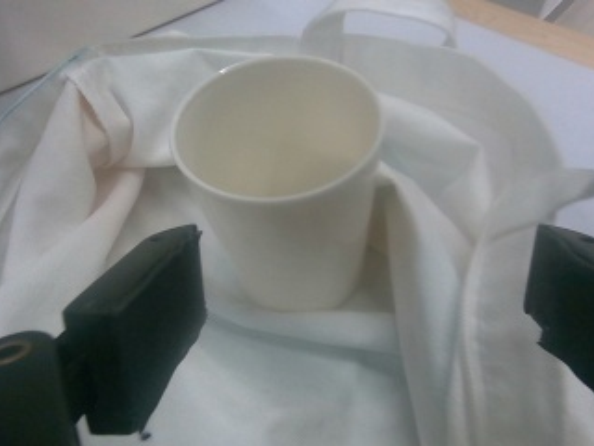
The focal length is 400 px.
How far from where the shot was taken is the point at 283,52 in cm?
22.6

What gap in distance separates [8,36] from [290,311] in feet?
0.975

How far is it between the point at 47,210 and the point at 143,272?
0.137 metres

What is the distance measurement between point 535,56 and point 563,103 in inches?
2.56

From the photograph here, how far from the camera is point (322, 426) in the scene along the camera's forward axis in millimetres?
170

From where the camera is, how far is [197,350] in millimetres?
194

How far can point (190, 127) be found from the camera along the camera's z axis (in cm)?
15.1

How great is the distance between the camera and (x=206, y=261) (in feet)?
0.720

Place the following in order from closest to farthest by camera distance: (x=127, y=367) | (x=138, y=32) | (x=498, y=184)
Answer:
(x=127, y=367) → (x=498, y=184) → (x=138, y=32)

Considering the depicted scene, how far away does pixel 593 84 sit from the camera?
1.011ft

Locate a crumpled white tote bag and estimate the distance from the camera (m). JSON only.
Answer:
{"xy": [54, 203], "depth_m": 0.188}

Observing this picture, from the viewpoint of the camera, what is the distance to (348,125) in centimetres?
16.3

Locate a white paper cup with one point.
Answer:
(288, 186)

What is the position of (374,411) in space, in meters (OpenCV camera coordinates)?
(0.033, 0.081, 0.171)

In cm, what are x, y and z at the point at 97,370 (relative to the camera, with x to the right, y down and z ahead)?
(-3.2, 2.4, 6.7)

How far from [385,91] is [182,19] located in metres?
0.265

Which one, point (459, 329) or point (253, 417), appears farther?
point (253, 417)

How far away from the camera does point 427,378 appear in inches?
5.55

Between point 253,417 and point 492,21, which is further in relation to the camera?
point 492,21
